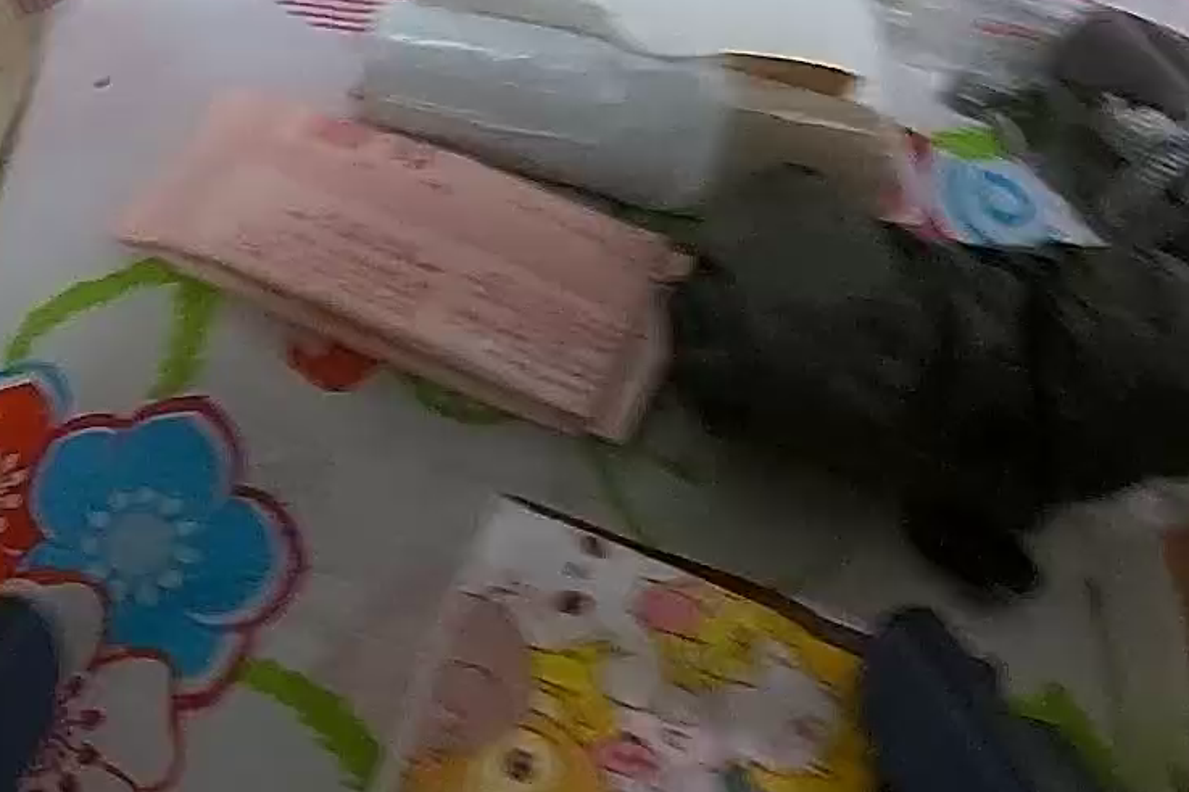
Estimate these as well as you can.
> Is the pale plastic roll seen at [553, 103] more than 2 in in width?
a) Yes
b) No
b)
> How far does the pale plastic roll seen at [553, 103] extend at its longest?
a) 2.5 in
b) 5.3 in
a)
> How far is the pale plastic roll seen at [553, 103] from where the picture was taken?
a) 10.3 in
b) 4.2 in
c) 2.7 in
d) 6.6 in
d)
